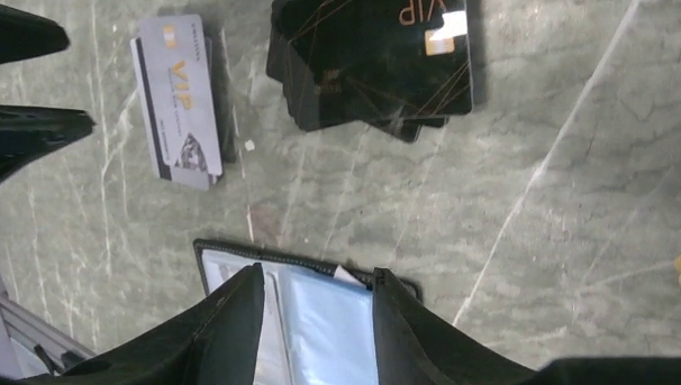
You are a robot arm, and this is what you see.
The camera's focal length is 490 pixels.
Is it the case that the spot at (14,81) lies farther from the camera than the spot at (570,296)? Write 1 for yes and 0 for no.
1
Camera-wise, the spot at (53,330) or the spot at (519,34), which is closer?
The spot at (519,34).
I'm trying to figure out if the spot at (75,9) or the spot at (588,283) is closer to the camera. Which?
The spot at (588,283).
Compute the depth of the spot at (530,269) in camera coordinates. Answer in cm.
19.5 cm.
